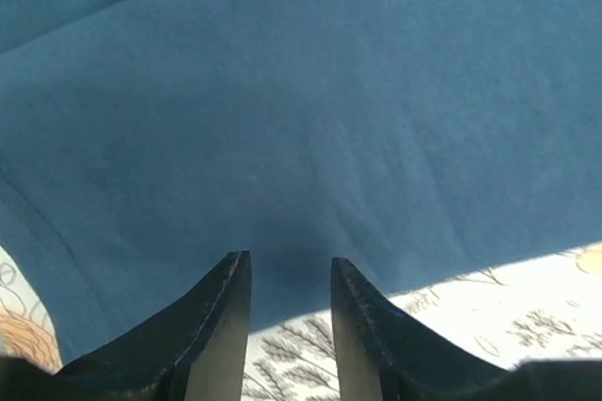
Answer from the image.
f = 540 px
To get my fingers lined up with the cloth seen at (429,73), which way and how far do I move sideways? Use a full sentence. The arm's lateral step to align the jaws with the cloth is 37 millimetres right.
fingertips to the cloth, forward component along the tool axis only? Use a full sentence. The forward offset of the cloth from the gripper's fingertips along the tool axis is 37 millimetres.
